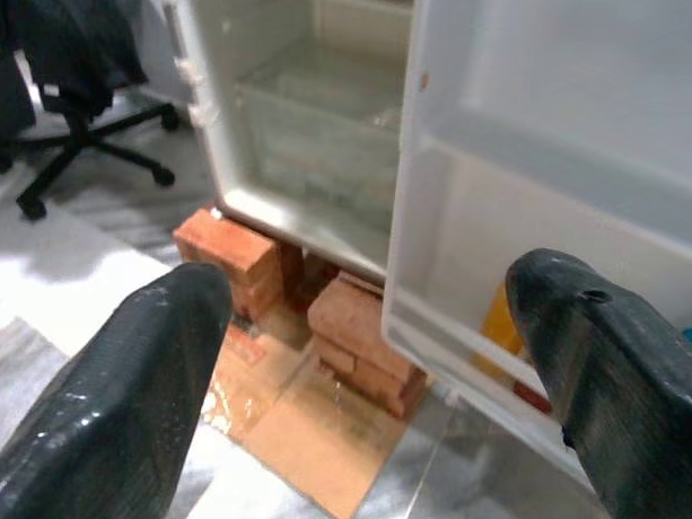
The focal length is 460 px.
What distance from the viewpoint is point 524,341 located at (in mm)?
98

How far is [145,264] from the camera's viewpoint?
111.7cm

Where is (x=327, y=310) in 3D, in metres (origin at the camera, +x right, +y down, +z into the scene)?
(-0.032, 0.090, 0.808)

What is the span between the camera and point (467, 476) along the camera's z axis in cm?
80.1

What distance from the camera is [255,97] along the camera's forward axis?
0.811 meters

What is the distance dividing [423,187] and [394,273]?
0.392ft

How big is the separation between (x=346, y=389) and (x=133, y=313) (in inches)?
34.03

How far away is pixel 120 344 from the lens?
6.3cm

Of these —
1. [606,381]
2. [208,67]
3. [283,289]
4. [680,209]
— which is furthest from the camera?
[283,289]

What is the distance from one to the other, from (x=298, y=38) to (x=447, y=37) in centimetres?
63.7

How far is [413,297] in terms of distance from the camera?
1.849 ft

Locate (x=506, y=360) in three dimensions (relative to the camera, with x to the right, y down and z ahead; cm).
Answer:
(17.1, 10.8, 49.2)

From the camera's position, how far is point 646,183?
13.42 inches

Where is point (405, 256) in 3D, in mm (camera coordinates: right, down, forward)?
(71, -4, 548)

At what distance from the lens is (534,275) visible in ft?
0.302

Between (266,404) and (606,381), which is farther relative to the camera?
(266,404)

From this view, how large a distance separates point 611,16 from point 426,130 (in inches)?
6.24

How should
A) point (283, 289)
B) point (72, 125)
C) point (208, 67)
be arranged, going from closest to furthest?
point (208, 67), point (283, 289), point (72, 125)

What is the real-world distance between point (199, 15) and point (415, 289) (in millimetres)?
530

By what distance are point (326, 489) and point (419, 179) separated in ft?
1.916

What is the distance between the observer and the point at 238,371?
925mm

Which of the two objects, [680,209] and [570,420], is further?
[680,209]

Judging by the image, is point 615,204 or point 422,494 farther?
point 422,494
